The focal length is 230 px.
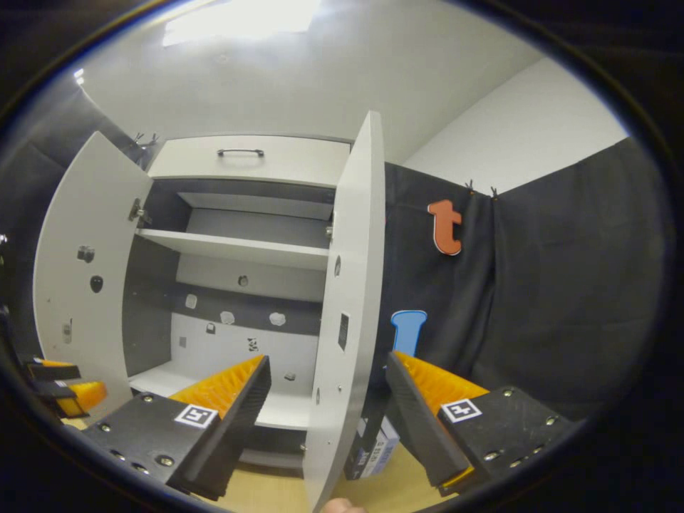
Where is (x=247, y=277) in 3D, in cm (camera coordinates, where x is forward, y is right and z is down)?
(70.6, -31.0, 7.8)

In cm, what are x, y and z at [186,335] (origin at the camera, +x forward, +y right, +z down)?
(60.3, -52.3, 30.6)

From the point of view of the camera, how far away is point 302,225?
2.518 ft

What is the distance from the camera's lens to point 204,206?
661 millimetres

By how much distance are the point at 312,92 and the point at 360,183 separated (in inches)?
71.70

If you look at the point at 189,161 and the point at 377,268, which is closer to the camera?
the point at 377,268

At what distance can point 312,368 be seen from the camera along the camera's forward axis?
0.732m

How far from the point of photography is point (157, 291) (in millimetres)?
524

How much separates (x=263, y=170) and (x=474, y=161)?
54.86 inches

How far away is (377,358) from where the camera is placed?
32.45 inches

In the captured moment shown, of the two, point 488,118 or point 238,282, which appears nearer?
point 238,282

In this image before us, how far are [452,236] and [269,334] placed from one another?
0.844 meters

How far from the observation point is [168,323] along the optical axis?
1.906ft

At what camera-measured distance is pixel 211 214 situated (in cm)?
68.8

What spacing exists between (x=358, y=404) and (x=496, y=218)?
3.583 ft

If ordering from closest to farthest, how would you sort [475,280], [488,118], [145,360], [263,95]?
[145,360] → [475,280] → [488,118] → [263,95]

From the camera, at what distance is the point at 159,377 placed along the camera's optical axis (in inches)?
16.18

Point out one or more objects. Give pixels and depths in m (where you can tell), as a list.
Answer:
- small blue-and-white box (382, 447)
- cabinet (245, 164): 0.468 m
